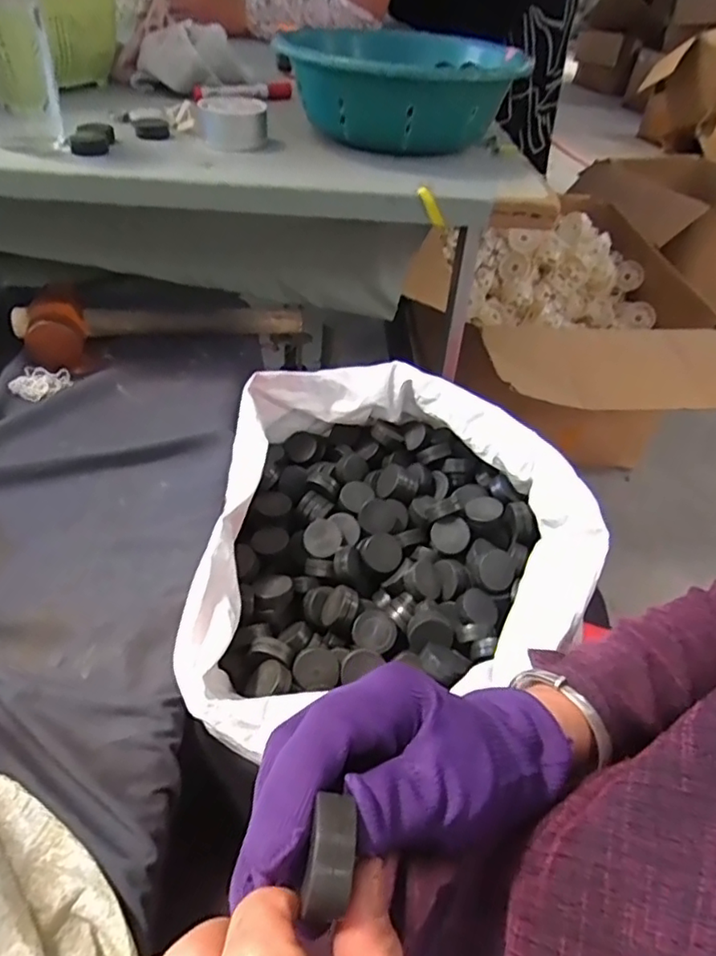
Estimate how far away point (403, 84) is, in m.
0.590
